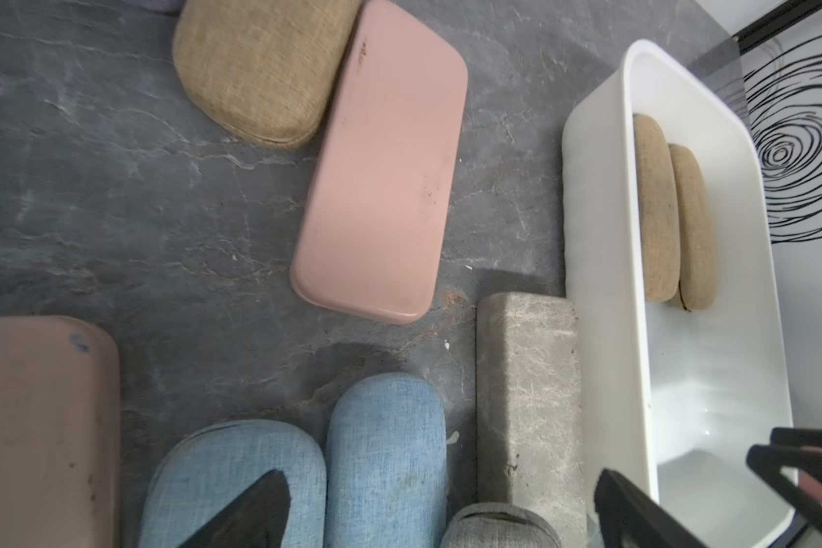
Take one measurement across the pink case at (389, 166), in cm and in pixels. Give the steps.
Real span ≈ 16.1 cm
Edges: (354, 313), (424, 25)
Span in pixels = √((424 - 354)² + (313 - 25)²) = 296 px
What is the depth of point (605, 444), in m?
0.198
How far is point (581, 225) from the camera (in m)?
0.234
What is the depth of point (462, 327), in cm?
21.7
